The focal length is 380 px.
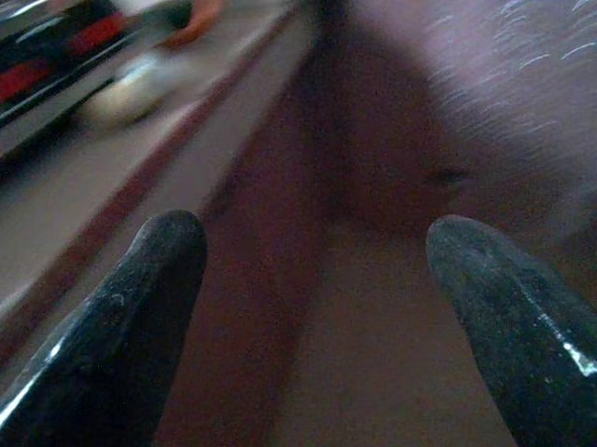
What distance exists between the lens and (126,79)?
38.7 centimetres

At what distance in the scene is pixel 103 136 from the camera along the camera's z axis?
36.7 cm

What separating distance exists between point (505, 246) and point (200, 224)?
71 millimetres

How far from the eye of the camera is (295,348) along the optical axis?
0.820 m

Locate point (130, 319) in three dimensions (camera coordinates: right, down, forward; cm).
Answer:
(-2.8, 1.6, 6.1)

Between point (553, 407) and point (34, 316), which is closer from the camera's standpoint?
point (553, 407)

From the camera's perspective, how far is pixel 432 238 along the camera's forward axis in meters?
0.100

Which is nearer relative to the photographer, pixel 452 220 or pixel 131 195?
pixel 452 220

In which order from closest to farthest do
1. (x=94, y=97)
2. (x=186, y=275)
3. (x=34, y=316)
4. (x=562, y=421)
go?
(x=562, y=421)
(x=186, y=275)
(x=34, y=316)
(x=94, y=97)

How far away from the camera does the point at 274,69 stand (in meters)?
0.484

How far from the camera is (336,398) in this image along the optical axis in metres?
0.801

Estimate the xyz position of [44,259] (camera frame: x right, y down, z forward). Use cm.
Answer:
(-17.2, 2.4, 25.1)

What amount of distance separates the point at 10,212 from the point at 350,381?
0.712 metres

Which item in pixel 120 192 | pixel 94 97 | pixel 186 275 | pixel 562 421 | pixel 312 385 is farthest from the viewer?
pixel 312 385

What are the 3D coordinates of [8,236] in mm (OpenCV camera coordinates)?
(-215, 10, 276)

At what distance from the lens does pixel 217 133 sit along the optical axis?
14.76 inches

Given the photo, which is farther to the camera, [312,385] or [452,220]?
[312,385]

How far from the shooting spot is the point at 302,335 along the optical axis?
856 millimetres

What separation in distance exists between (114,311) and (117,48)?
0.436 meters

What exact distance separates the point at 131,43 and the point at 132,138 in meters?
0.151

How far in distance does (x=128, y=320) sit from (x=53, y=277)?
0.215 meters

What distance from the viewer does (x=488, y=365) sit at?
0.254 feet
